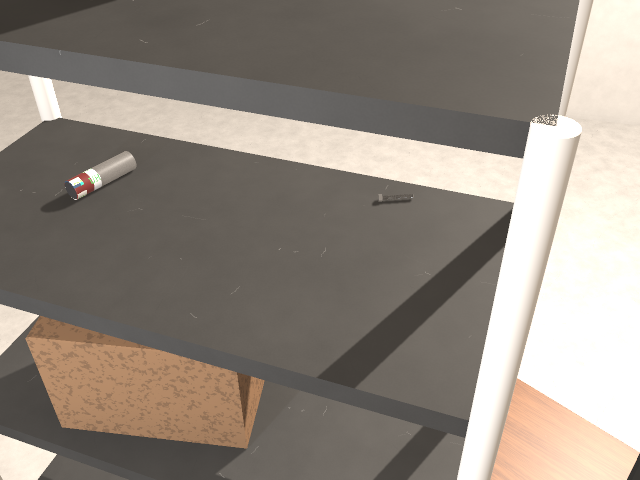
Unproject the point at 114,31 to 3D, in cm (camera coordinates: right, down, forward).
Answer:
(-8.6, -8.7, 28.0)

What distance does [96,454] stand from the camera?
479 millimetres

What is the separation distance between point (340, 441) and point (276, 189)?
0.187 meters

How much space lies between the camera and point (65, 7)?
0.303m

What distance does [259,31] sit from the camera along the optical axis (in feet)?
0.912

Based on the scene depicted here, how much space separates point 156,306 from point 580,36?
276 millimetres

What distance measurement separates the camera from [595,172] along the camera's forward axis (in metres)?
2.995

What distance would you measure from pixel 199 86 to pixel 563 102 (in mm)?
233

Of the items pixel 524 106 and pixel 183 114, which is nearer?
pixel 524 106

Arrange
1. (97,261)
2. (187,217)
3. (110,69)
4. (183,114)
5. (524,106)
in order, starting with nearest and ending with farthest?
(524,106) → (110,69) → (97,261) → (187,217) → (183,114)

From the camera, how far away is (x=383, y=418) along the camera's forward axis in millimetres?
500

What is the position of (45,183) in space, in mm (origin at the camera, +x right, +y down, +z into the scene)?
(-193, -40, 472)

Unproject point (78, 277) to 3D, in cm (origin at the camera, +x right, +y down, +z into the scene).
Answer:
(-14.2, 2.2, 39.3)

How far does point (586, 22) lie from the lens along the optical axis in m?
0.362

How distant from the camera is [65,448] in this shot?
1.587 ft

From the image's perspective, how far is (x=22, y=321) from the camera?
2302 mm

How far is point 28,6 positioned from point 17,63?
0.143 feet

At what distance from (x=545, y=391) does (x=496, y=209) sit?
1767mm

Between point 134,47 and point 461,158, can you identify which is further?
point 461,158

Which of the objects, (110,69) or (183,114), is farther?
(183,114)

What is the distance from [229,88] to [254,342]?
0.151 metres

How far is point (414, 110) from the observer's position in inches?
8.93

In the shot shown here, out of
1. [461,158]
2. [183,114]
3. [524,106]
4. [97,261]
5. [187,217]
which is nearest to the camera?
[524,106]
